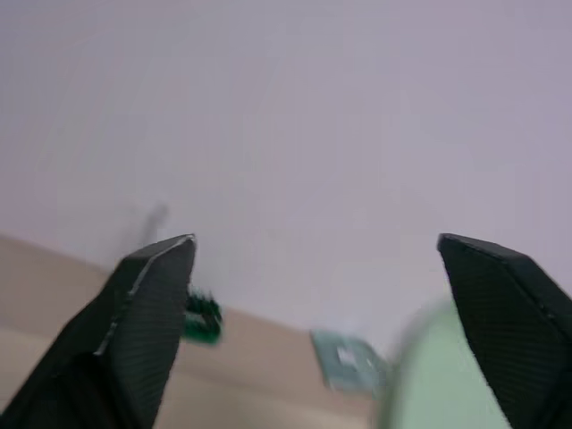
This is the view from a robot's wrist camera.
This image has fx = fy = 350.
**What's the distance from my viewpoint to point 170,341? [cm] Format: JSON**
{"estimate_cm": 8.1}

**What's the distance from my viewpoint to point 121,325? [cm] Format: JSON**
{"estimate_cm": 6.0}

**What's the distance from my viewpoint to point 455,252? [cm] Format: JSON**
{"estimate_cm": 9.4}

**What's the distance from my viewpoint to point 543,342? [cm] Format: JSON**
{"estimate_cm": 6.2}

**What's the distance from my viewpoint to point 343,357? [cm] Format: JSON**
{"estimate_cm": 67.4}

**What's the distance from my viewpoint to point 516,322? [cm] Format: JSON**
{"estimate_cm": 6.9}

